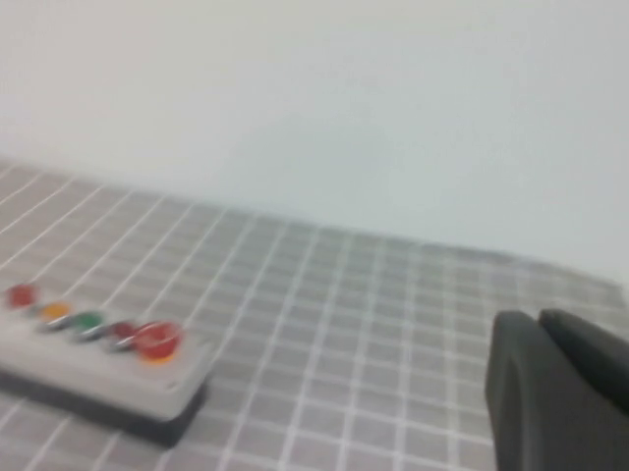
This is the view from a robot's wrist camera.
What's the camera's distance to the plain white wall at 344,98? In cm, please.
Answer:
Depth: 72.3 cm.
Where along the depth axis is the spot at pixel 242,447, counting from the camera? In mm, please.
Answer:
The camera is 492 mm from the spot at pixel 242,447.
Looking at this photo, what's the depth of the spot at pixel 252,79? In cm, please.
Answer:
Maybe 74.1 cm.
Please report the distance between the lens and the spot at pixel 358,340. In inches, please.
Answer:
It's about 24.7 in away.
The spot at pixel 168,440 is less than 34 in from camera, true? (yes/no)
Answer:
Yes.
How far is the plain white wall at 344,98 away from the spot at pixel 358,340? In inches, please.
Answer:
They're about 11.6 in apart.
